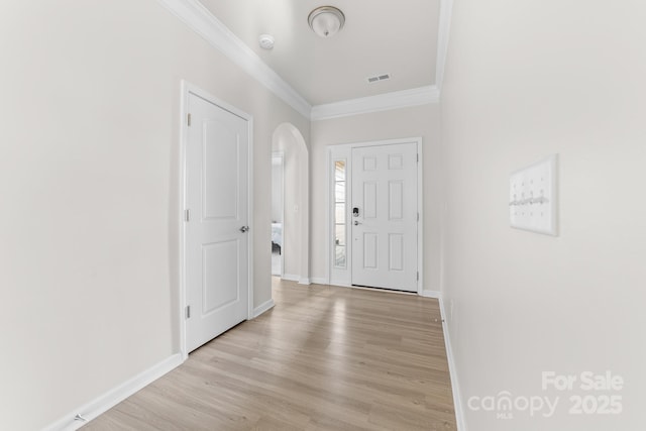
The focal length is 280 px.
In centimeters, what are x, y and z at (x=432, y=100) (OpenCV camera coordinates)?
(137, -143, 350)

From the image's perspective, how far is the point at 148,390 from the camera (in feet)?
5.69

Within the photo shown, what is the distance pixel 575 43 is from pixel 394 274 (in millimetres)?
3533

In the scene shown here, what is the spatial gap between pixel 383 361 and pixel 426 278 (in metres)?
1.76

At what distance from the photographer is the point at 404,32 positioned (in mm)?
2428

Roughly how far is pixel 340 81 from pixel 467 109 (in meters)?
2.31

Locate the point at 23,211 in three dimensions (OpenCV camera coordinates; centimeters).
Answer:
(-136, -2, 128)

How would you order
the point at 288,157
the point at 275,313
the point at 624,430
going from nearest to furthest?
the point at 624,430 < the point at 275,313 < the point at 288,157

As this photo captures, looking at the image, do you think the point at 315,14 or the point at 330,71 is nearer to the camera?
the point at 315,14

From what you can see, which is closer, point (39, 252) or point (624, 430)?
point (624, 430)

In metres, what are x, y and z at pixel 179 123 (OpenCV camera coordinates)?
(-1.04, -0.67, 2.04)

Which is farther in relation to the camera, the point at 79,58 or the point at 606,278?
the point at 79,58

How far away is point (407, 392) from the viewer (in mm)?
1705

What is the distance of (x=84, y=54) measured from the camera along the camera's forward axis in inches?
59.0

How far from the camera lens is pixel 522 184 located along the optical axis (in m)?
0.61

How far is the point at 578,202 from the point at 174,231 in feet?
7.08

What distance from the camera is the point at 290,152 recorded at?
4438mm

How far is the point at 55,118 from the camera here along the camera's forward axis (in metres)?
1.38

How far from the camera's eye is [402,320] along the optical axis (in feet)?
9.14

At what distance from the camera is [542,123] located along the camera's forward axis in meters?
0.52

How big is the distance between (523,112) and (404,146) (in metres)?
3.19

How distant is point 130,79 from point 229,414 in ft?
6.69

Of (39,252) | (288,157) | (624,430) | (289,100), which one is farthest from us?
(288,157)
